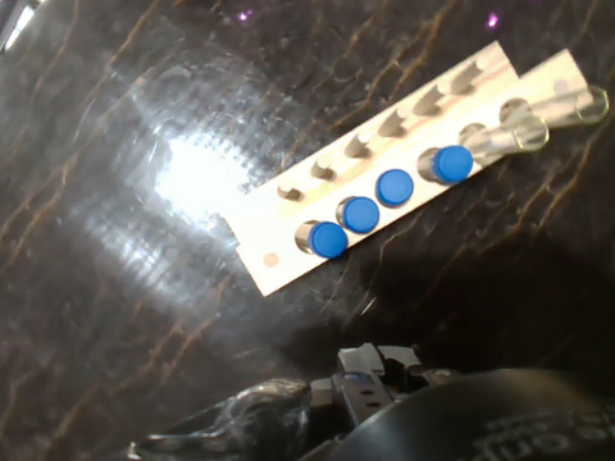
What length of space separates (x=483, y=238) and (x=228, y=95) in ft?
0.724

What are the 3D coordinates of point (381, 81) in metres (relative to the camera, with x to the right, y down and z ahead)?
(0.055, -0.112, 0.440)

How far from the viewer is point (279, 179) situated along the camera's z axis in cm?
43.2

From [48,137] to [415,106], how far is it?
270 millimetres

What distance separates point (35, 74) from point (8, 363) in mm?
216

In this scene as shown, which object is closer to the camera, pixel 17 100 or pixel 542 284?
pixel 17 100

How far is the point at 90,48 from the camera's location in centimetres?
42.5

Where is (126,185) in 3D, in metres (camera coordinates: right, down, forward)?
(-0.136, -0.034, 0.429)

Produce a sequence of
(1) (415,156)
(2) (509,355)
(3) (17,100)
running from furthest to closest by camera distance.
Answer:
(2) (509,355) → (3) (17,100) → (1) (415,156)

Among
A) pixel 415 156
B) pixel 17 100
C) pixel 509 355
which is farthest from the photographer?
pixel 509 355

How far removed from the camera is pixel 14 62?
422 millimetres

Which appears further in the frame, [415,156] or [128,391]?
[128,391]

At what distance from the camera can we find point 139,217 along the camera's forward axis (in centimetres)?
43.0

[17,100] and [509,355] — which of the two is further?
[509,355]

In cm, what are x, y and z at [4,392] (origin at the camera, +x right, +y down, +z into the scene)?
(-22.6, 12.1, 42.3)

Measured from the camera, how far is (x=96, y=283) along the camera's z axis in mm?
428

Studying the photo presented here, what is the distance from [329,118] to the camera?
1.437 ft

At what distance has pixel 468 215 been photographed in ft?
1.468

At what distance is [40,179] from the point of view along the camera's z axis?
42.4 centimetres

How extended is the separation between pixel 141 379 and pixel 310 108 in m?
0.241

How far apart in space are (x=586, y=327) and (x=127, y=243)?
0.354 metres

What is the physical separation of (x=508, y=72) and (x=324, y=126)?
0.136 m

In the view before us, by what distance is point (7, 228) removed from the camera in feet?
1.387
